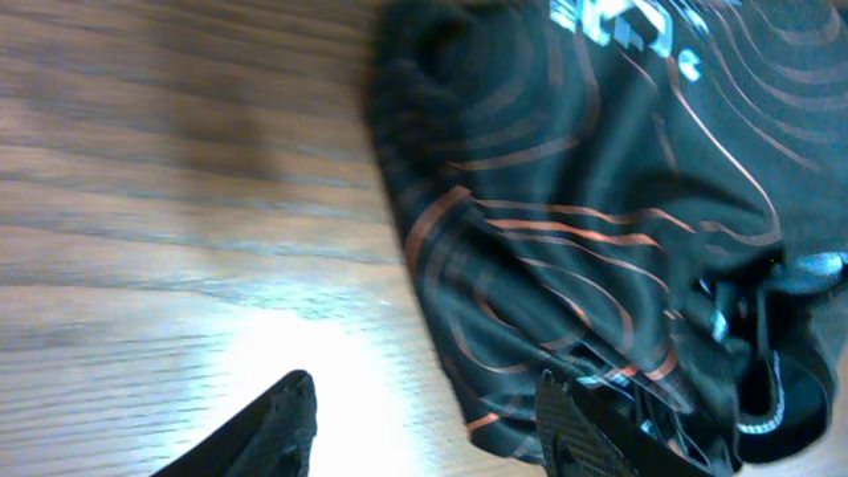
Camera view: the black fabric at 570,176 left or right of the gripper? right
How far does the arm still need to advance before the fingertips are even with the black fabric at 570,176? 6.9 centimeters
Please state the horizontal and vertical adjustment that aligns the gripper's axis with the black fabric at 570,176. 4.9 centimeters right / 2.7 centimeters up
